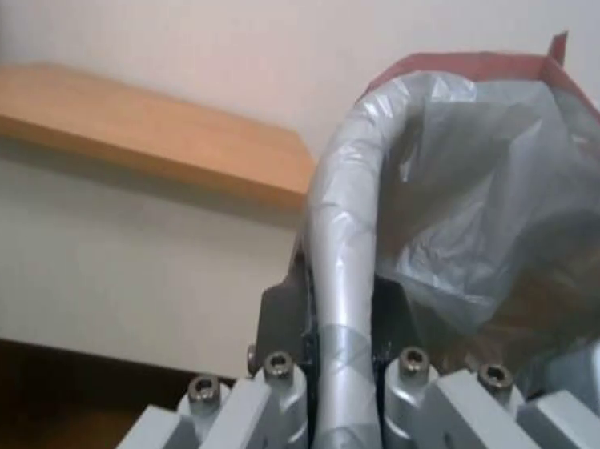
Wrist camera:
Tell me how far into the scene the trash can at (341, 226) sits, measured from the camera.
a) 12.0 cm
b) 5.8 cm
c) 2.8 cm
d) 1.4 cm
a) 12.0 cm
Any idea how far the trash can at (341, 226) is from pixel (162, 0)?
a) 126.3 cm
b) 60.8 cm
b) 60.8 cm
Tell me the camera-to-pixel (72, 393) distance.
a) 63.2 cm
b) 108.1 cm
a) 63.2 cm
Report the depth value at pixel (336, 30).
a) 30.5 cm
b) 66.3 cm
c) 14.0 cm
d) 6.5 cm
b) 66.3 cm
